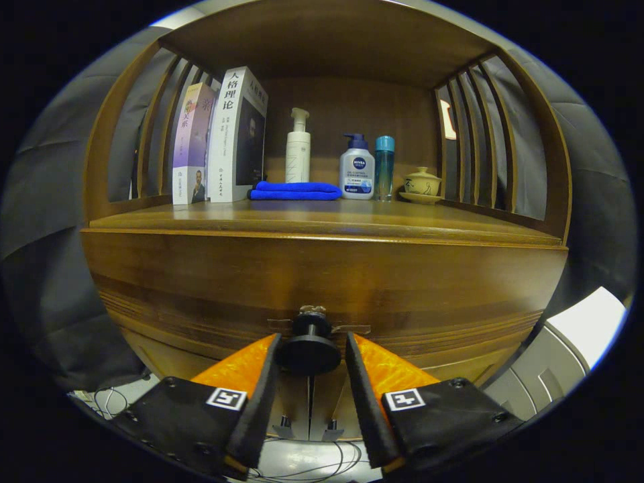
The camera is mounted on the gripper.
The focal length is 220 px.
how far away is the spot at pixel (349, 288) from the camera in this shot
13.9 cm from the camera.
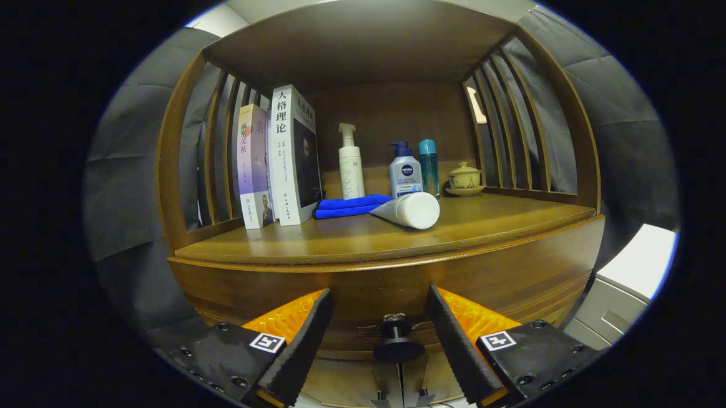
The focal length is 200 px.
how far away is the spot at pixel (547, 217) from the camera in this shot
15.0 cm from the camera.
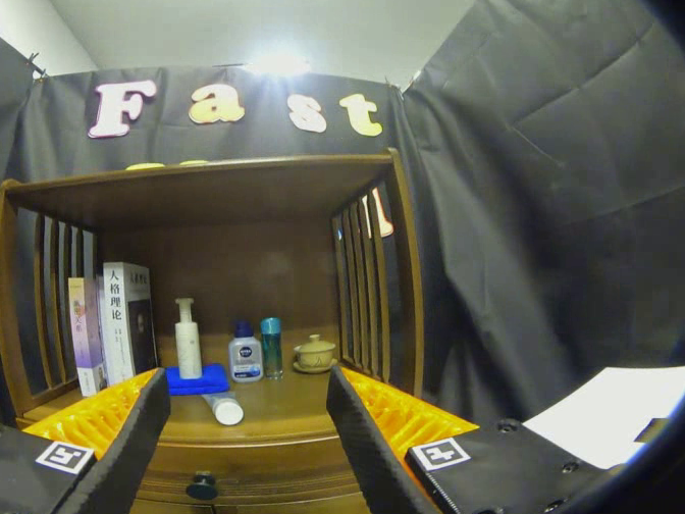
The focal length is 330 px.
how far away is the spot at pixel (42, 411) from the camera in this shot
28.4 cm from the camera.
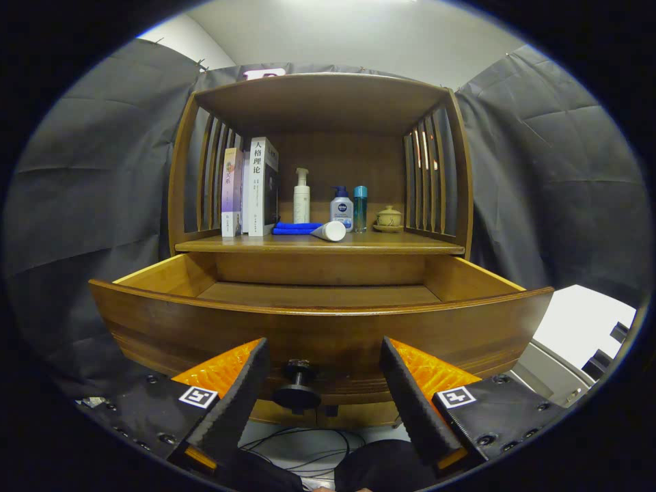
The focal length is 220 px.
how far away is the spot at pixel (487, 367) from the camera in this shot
15.0 cm from the camera.
